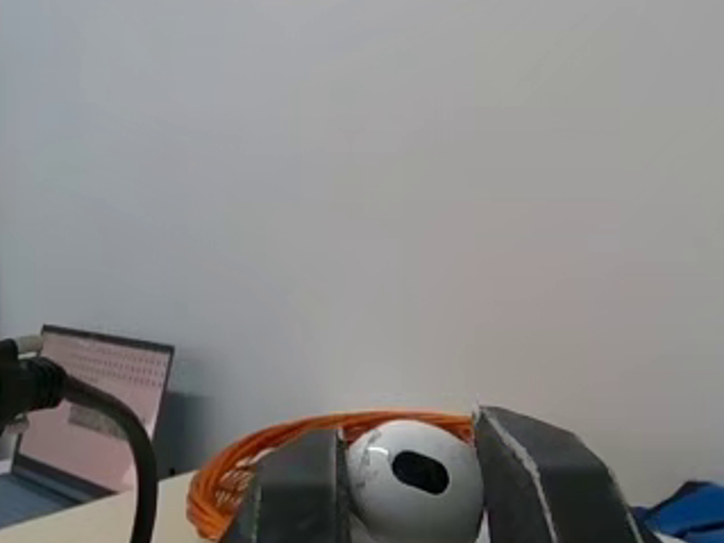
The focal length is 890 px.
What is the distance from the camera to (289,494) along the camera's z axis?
77mm

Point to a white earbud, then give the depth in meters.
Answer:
(411, 482), 0.095 meters

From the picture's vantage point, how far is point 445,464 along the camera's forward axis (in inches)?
3.74

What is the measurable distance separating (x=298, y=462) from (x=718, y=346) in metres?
0.61

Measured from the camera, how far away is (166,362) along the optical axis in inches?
39.39

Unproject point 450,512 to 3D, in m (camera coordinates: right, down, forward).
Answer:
(0.009, 0.025, 0.092)

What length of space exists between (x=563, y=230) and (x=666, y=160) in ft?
0.32

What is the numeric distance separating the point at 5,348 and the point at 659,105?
584 millimetres

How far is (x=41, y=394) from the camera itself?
0.597 feet

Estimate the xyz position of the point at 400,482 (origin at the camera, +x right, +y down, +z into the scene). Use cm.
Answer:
(0.4, 2.3, 9.4)

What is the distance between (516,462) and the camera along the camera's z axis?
0.09m

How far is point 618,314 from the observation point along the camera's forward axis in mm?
688

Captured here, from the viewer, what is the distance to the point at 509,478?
85 millimetres

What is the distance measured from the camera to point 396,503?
9.2 centimetres
